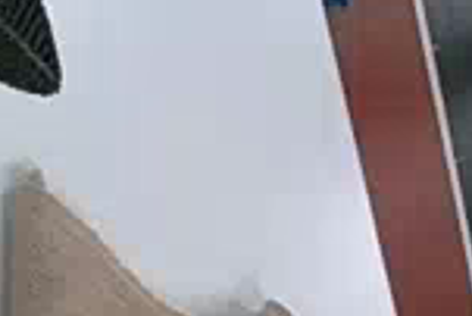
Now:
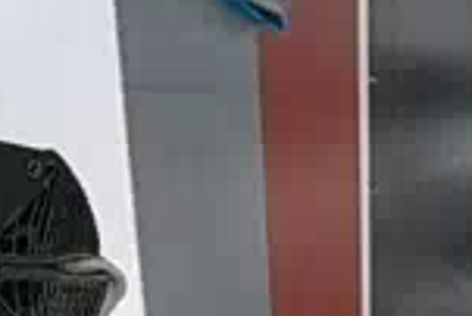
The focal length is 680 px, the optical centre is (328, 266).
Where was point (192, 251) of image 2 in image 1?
hidden
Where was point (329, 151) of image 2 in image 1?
[410, 125]
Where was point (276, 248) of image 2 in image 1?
[381, 227]
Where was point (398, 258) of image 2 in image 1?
out of view
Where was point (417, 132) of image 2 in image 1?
out of view
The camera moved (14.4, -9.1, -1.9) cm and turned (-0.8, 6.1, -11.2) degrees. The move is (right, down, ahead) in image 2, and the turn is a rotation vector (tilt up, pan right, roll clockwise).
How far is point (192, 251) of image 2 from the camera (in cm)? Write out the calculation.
Match in image 1: hidden, so can't triangulate
Depth by eye ≈ 196.3 cm
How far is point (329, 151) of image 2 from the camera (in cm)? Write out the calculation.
Match in image 1: (410, 125)
Lens distortion: small
Corrected for the turn = (410, 125) rotated by (0.8, -6.1, 11.2) degrees = (364, 128)
Shift in x = 364 - 329 = 35 px
Pixels from centre = 364 - 328 = 36 px
Depth = (focal length × move right - pixels from centre × move ahead) / shift = (680 × 14.4 - 36 × (-1.9)) / 35 = (9792 - (-68.4)) / 35 = 9860.4 / 35 = 281.7 cm
